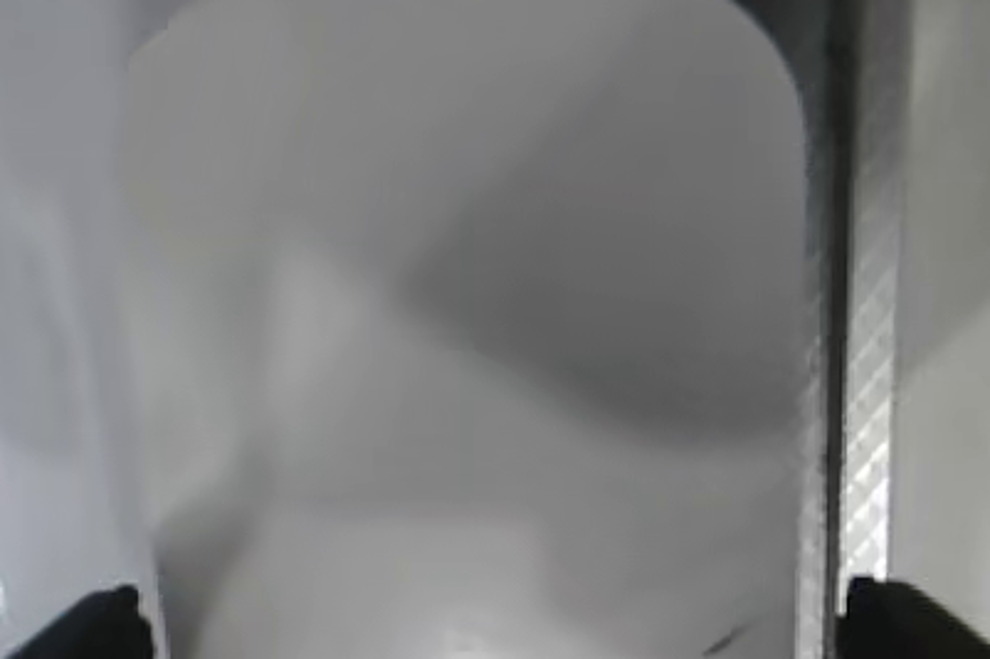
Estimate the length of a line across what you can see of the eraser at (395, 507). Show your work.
Actual span ~ 6.0 cm
Edge pixels: (149, 507), (798, 507)
Span in the image = 798 - 149 = 649 px
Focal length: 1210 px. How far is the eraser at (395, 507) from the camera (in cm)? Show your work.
Distance from the camera = focal length * actual span / span in the image = 1210 * 6.0 / 649 = 11.2 cm
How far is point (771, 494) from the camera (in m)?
0.107
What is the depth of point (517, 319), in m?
0.105
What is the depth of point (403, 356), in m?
0.107
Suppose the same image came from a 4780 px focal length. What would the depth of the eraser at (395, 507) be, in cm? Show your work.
Distance from the camera = focal length * actual span / span in the image = 4780 * 6.0 / 649 = 44.2 cm
